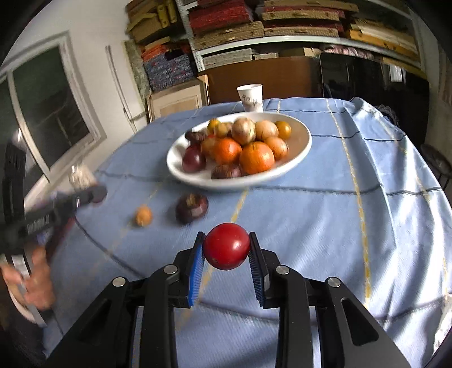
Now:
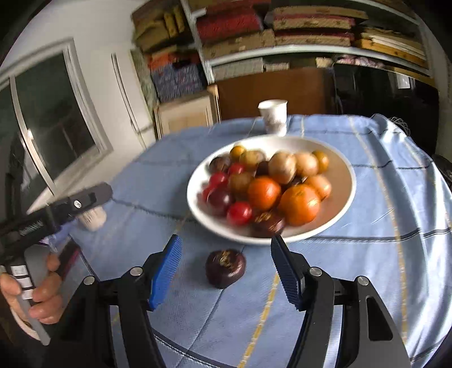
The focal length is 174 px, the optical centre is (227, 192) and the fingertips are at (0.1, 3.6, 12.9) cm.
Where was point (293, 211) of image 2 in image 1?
[247, 161]
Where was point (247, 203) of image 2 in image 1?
[214, 161]
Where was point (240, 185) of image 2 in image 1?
[209, 146]
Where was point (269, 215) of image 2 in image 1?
[227, 165]
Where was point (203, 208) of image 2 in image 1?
[178, 167]
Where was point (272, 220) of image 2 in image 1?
[229, 169]
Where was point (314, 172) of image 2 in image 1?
[273, 135]
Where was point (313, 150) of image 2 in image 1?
[277, 120]
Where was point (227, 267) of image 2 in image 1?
[192, 207]
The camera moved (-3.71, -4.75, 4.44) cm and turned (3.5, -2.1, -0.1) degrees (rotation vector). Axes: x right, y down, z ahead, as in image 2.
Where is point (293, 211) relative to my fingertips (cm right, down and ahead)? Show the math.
Same point in image 1: (247, 161)
Lens distortion: small
With the camera's turn undone = (247, 161) rotated by (-3.5, 2.1, 0.1) degrees = (253, 172)
Parallax in x = 253 − 293 = -40 px
Pixels from centre = 253 − 227 = 26 px
Depth = (focal length × move right − pixels from centre × move ahead) / parallax = (174 × (-3.71) − 26 × 4.44) / (-40) = (-645.54 − 115.44) / (-40) = -760.98 / (-40) = 19.0 cm
Right of the camera ≈ 7.6 cm
Down from the camera ≈ 2.1 cm
From the fingertips = (right, down, depth) − fingertips = (7.6, 2.1, 19.0) − (0.1, 3.6, 12.9) = (7.5, -1.5, 6.1) cm
Between the fingers? no
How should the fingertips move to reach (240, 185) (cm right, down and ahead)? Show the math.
Same point in image 1: (209, 146)
Lens distortion: small
With the camera's turn undone = (209, 146) rotated by (-3.5, 2.1, 0.1) degrees = (216, 157)
Parallax in y = 157 − 185 = -28 px
Pixels from centre = 157 − 192 = -35 px
Depth = (focal length × move down − pixels from centre × move ahead) / parallax = (174 × (-4.75) − (-35) × 4.44) / (-28) = (-826.5 − (-155.4)) / (-28) = -671.1 / (-28) = 24.0 cm
Right of the camera ≈ 1.7 cm
Down from the camera ≈ -1.1 cm
From the fingertips = (right, down, depth) − fingertips = (1.7, -1.1, 24.0) − (0.1, 3.6, 12.9) = (1.6, -4.7, 11.1) cm
Between the fingers? no
